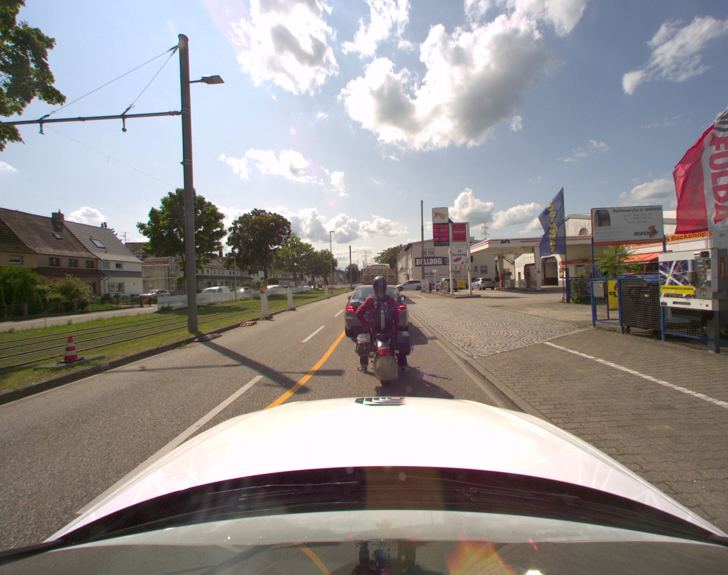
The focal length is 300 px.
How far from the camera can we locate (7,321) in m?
20.1

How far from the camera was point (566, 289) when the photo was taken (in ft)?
51.8

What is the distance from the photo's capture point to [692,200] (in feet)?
27.5

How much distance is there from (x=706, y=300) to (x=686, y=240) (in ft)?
79.5

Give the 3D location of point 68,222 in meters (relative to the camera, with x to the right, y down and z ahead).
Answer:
(-36.25, -7.92, 38.76)

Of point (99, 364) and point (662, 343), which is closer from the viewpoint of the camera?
point (662, 343)

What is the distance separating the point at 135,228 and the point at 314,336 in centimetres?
2256

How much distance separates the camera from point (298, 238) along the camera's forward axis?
5971 centimetres

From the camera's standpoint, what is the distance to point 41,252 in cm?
3182

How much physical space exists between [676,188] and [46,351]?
1854 cm

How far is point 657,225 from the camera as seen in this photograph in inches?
311

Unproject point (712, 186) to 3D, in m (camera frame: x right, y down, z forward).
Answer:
(9.90, -2.82, 8.20)

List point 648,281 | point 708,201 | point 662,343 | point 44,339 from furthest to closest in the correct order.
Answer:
1. point 44,339
2. point 708,201
3. point 648,281
4. point 662,343

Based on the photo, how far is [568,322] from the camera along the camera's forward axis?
29.8 feet

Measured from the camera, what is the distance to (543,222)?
16.4 meters

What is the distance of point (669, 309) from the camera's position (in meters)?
5.60

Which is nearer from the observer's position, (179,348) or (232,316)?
(179,348)

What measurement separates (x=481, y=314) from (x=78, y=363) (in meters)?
11.8

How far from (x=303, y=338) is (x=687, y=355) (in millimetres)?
7951

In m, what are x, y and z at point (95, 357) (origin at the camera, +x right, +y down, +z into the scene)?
(-5.69, 1.45, 6.73)

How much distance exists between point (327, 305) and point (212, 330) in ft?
35.6

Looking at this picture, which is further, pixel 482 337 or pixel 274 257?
pixel 274 257

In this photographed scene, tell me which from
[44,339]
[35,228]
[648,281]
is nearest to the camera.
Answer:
[648,281]
